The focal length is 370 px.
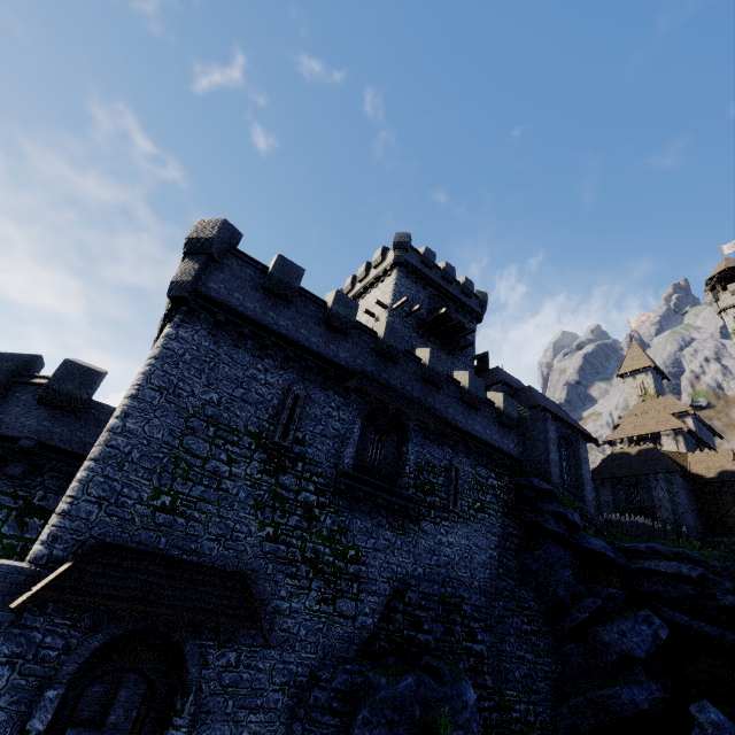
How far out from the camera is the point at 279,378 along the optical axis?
14.9m

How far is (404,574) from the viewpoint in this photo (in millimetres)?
15188

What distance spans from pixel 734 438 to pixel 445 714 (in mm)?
93096

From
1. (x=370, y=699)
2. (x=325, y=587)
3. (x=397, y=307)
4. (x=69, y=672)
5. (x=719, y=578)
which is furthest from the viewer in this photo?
(x=397, y=307)

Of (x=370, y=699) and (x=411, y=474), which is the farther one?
(x=411, y=474)

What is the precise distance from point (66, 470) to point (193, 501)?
6.33 meters

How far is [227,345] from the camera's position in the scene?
1416 centimetres

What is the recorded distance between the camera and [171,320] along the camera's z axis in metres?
13.6

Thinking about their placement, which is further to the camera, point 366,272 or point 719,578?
point 366,272

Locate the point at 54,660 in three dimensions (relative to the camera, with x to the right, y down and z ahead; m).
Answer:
(-7.60, 7.12, 8.92)

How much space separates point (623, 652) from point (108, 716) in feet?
69.5

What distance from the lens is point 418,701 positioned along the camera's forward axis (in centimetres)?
1125

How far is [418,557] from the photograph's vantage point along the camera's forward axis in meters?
15.9

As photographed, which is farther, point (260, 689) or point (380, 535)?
point (380, 535)

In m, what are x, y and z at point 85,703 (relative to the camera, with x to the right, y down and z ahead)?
(-9.91, 11.81, 12.92)

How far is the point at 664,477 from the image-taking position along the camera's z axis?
91.0ft

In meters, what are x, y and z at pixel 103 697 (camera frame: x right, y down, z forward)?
(-9.48, 11.88, 13.22)

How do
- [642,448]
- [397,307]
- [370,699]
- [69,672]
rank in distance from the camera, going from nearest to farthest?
[69,672], [370,699], [397,307], [642,448]

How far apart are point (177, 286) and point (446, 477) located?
1466 cm

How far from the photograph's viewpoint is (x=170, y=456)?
11789 mm

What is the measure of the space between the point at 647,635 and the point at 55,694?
72.9 ft

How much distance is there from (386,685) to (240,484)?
7.67m

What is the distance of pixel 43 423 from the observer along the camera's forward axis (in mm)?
13680
